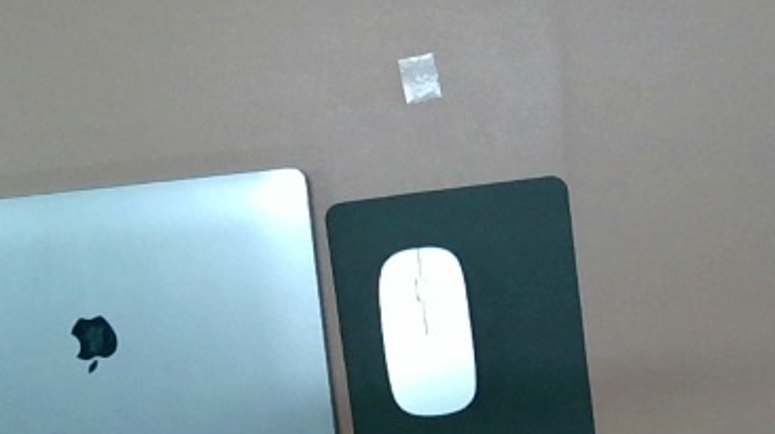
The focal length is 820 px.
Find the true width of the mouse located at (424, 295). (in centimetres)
about 5.8 cm
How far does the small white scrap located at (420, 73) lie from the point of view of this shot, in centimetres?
about 54.0 cm
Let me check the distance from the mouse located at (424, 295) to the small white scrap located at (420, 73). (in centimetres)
about 14.7 cm
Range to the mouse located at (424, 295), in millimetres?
about 547 mm
